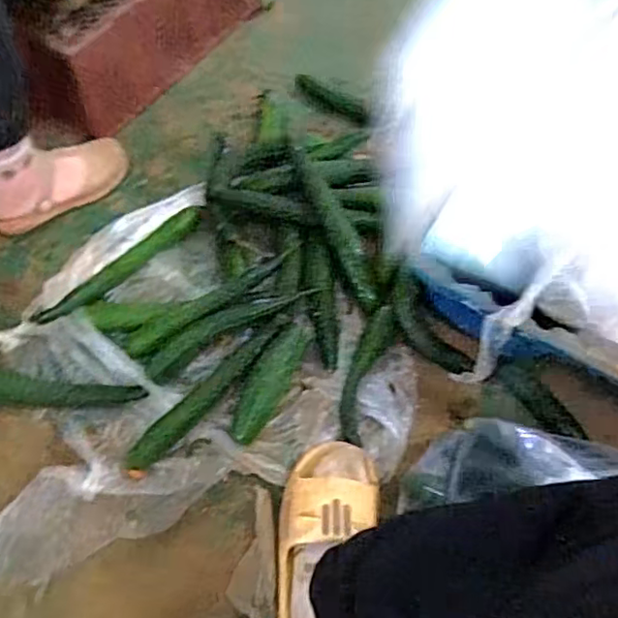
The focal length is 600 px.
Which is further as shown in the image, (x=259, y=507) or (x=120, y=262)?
(x=120, y=262)

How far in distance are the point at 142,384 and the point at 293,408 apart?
19.8cm

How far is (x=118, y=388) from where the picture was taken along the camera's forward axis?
0.78m

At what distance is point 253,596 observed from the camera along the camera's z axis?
2.186ft

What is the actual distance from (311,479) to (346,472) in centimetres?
4.9

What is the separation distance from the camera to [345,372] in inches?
31.04

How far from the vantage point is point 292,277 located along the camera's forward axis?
83.4 centimetres

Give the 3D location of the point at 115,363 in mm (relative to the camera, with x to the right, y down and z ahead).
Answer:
(-253, 72, 790)

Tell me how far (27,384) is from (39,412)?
0.135ft

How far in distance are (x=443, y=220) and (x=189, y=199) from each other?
1.407 ft

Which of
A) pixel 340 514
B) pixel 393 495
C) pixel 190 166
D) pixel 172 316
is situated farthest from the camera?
pixel 190 166

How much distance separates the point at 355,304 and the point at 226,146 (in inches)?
15.69

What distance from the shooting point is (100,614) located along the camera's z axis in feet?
2.16

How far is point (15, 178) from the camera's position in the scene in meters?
0.84

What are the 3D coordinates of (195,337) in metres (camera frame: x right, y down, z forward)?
(-0.152, 0.038, 0.803)

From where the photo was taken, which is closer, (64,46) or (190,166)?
(64,46)

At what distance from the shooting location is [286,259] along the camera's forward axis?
0.83m

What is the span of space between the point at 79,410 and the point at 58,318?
13.5 cm

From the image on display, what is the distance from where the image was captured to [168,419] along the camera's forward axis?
72.1 cm

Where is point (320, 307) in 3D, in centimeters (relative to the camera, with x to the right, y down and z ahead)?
(1.5, -0.2, 83.3)

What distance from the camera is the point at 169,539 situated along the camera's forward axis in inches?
27.46

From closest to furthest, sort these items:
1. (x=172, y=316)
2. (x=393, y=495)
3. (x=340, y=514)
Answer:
(x=340, y=514) < (x=393, y=495) < (x=172, y=316)

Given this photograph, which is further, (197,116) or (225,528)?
(197,116)
